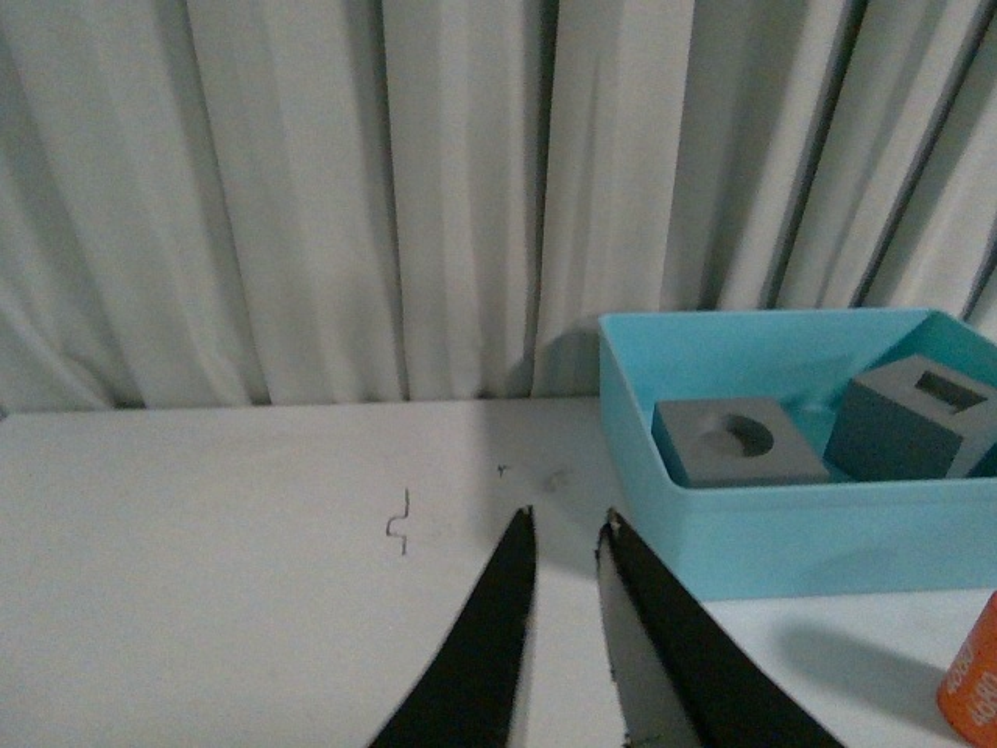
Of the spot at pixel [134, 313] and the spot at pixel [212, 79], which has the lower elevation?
spot at pixel [134, 313]

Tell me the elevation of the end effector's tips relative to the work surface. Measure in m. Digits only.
0.271

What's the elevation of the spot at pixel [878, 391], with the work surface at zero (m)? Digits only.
0.084

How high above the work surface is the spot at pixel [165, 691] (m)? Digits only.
0.000

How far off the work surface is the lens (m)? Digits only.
0.344

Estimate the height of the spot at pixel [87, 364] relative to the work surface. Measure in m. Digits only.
0.051

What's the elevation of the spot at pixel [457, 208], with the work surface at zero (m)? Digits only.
0.195

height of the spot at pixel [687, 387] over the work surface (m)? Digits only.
0.024

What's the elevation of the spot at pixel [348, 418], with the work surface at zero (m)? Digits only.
0.000

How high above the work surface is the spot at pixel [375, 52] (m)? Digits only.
0.306

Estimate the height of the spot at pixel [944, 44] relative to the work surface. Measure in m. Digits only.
0.307

